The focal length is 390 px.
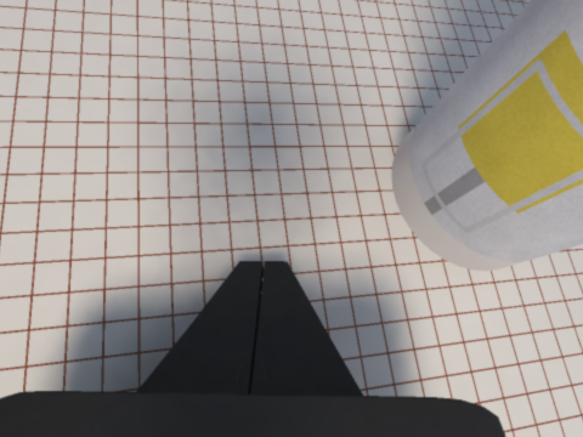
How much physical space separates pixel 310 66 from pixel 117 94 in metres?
0.08

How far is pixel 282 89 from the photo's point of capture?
6.19 inches

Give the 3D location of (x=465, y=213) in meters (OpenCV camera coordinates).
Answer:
(0.054, -0.002, 0.122)

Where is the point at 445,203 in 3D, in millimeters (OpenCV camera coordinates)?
(49, -5, 127)

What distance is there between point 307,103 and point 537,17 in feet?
0.28

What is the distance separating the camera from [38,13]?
0.14 metres

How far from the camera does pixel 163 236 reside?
4.99 inches

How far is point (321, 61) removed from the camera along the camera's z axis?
0.547 ft

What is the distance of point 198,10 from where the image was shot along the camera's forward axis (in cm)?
16.1

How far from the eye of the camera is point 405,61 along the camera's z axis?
0.18 metres

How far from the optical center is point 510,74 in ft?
0.31

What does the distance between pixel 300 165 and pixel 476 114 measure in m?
0.06

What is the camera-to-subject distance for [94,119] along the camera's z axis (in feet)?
0.44

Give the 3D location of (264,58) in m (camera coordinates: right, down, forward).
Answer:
(-0.011, -0.065, 0.160)

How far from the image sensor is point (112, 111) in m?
0.14

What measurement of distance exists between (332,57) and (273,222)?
8.1cm
